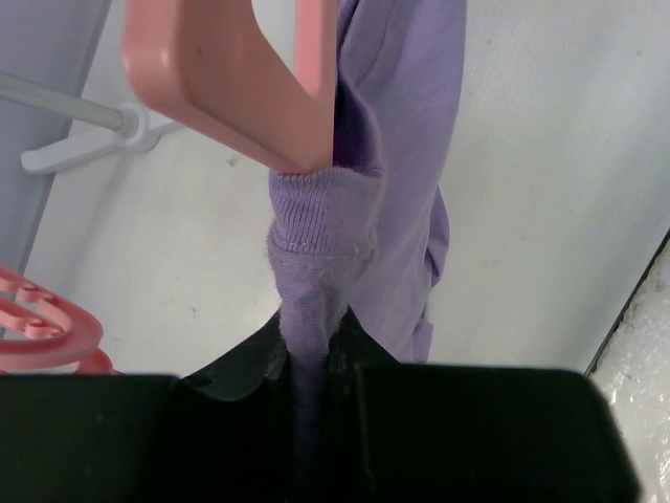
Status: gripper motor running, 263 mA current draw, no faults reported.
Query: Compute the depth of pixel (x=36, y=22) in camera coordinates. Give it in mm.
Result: 503 millimetres
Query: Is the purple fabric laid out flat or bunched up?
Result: The purple fabric is bunched up.
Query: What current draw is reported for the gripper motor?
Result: 263 mA
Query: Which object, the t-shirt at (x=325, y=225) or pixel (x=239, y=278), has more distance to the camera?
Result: Pixel (x=239, y=278)
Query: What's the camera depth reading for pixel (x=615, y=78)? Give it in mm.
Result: 374 millimetres
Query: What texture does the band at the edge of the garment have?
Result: Ribbed knit
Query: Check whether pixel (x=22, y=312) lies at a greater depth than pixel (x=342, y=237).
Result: Yes
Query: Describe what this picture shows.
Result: A black gripper holds a purple garment next to pink plastic objects above a pale surface.
